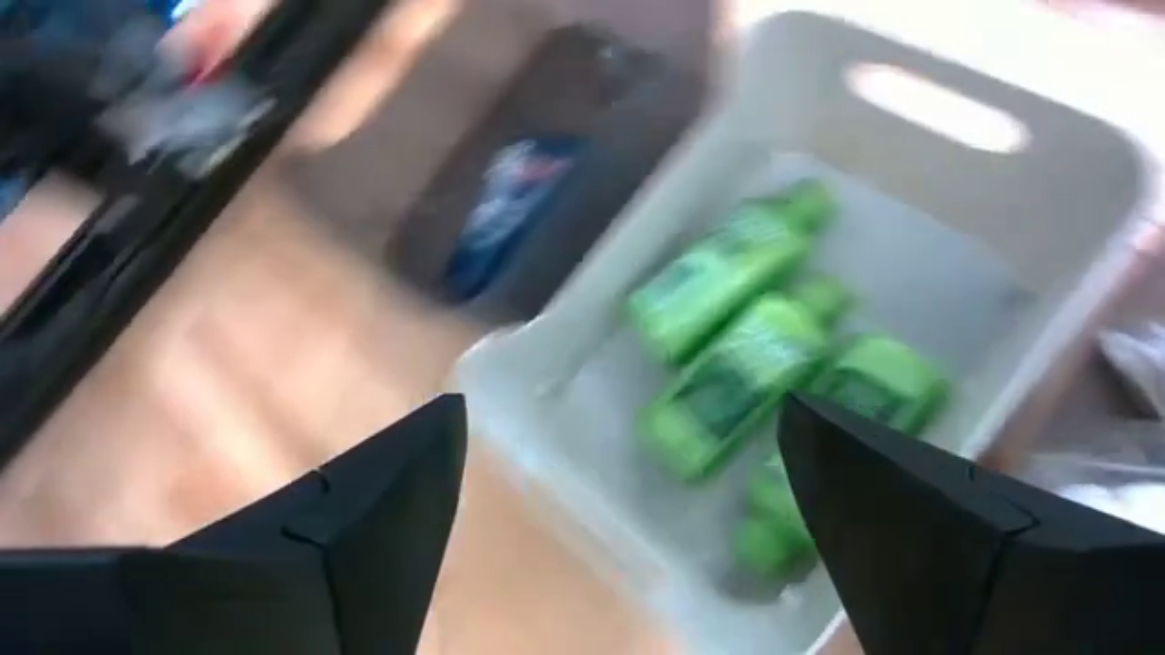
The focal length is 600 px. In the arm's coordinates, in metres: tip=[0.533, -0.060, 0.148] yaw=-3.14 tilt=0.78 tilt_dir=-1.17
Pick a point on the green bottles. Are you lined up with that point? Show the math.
Green bottles: at (729, 337)
Going straight down, the gripper lands at: (738, 490)
Gap right in the picture ≈ 0.004 m
Gap up in the picture ≈ 0.057 m
Picture right, in the arm's axes = (cos(yaw), sin(yaw)) = (cos(-3.14), sin(-3.14)) = (-1.000, -0.002)
Picture up, in the arm's axes = (-sin(yaw), cos(yaw)) = (0.002, -1.000)
Move = gap right × picture right + gap up × picture up = 0.004 × (-1.000, -0.002) + 0.057 × (0.002, -1.000) = (-0.004, -0.057) m
New position = tip + move = (0.533, -0.060) + (-0.004, -0.057) = (0.529, -0.117) m
Distance to move = √((-0.004)² + (-0.057)²) = 0.057 m
Lined up (within 0.02 m)? 0.057 ≥ 0.02, so no
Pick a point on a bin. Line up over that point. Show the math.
Bin: at (1065, 190)
Going straight down, the gripper lands at: (738, 490)
Gap right in the picture ≈ 0.114 m
Gap up in the picture ≈ 0.083 m
Picture right, in the arm's axes = (cos(yaw), sin(yaw)) = (cos(-3.14), sin(-3.14)) = (-1.000, -0.002)
Picture up, in the arm's axes = (-sin(yaw), cos(yaw)) = (0.002, -1.000)
Move = gap right × picture right + gap up × picture up = 0.114 × (-1.000, -0.002) + 0.083 × (0.002, -1.000) = (-0.114, -0.083) m
New position = tip + move = (0.533, -0.060) + (-0.114, -0.083) = (0.419, -0.143) m
Distance to move = √((-0.114)² + (-0.083)²) = 0.141 m
Lined up before moving (within 0.02 m)? 0.141 ≥ 0.02, so no
